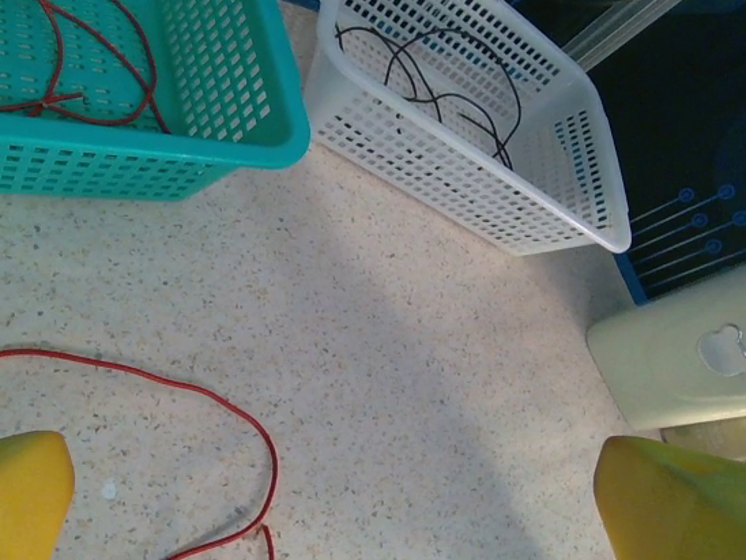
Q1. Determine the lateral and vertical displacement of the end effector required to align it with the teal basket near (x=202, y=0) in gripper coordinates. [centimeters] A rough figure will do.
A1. To line the gripper up with the teal basket near (x=202, y=0) in its own frame, it should move 9 cm left and 7 cm up.

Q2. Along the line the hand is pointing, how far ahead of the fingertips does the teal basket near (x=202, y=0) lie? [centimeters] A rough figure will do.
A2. The teal basket near (x=202, y=0): 35 cm.

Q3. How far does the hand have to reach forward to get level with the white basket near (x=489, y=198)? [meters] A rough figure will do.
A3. Roughly 0.37 m ahead of the tips.

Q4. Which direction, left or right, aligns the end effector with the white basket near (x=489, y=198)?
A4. Hmm, right.

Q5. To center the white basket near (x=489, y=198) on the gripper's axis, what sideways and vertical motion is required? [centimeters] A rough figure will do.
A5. Move the gripper 13 cm right and 8 cm down.

